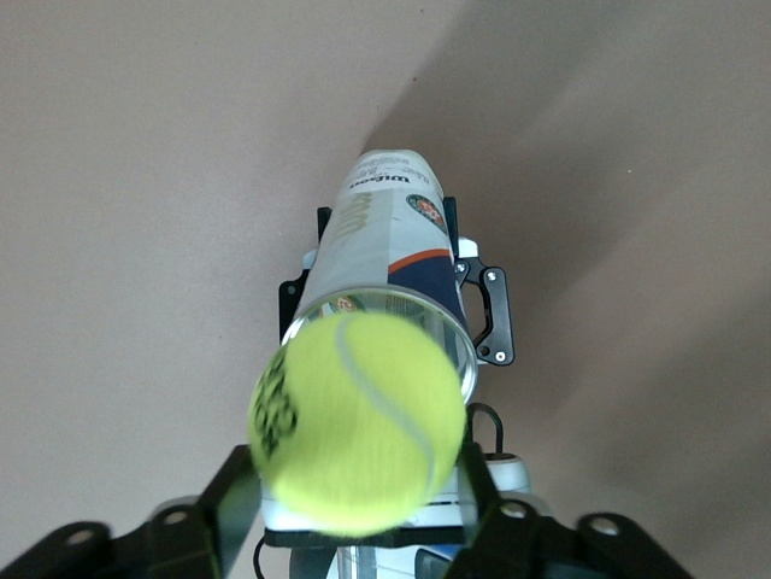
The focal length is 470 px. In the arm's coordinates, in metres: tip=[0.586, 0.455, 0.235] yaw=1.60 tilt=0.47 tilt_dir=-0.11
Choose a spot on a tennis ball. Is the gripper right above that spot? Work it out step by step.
Tennis ball: at (357, 409)
Where the gripper would land: (391, 201)
Gap right in the picture: about 0.003 m
Gap up in the picture: about 0.039 m, ignoring height (the point only appears below the landing spot because of the viewpoint)
Picture right, in the arm's axes = (cos(yaw), sin(yaw)) = (cos(1.60), sin(1.60)) = (-0.029, 1.000)
Picture up, in the arm's axes = (-sin(yaw), cos(yaw)) = (-1.000, -0.029)
Move = gap right * picture right + gap up * picture up = 0.003 * (-0.029, 1.000) + 0.039 * (-1.000, -0.029) = (-0.039, 0.002) m
Target = tip + move = (0.586, 0.455) + (-0.039, 0.002) = (0.547, 0.457) m
Distance to move = sqrt((-0.039)^2 + 0.002^2) = 0.039 m
Lined up (within 0.02 m)? 0.039 >= 0.02, so no
